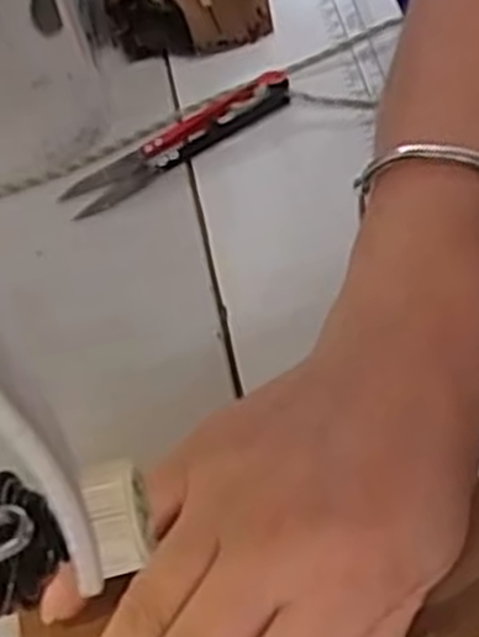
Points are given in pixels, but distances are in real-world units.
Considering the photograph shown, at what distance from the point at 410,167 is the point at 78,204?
150 millimetres

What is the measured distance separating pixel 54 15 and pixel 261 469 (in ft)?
0.670

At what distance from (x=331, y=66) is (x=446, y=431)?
0.215 meters

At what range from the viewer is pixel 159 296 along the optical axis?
36.3 centimetres

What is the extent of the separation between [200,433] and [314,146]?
0.168 meters

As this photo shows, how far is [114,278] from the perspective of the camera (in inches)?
14.59

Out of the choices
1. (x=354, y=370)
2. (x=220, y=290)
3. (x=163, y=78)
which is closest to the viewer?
(x=354, y=370)

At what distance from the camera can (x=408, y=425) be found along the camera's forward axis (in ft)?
0.833

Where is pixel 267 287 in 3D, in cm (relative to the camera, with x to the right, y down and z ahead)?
(1.1, -1.2, 35.4)

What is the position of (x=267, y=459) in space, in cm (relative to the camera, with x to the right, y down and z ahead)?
(0.8, 3.8, 25.0)

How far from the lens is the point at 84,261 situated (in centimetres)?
37.6

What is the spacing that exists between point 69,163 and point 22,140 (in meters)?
0.022

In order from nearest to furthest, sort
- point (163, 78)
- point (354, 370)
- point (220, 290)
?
point (354, 370)
point (220, 290)
point (163, 78)

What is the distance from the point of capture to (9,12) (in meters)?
0.347

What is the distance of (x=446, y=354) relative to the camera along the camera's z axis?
270mm

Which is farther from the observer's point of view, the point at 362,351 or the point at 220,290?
the point at 220,290

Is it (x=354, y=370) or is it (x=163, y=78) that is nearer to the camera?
(x=354, y=370)

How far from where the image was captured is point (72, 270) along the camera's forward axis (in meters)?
0.373

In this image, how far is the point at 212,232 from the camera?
0.369m

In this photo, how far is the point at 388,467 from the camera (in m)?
0.243

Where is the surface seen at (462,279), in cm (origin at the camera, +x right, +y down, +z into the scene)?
(6.7, -1.2, 27.7)

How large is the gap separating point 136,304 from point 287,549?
0.154m
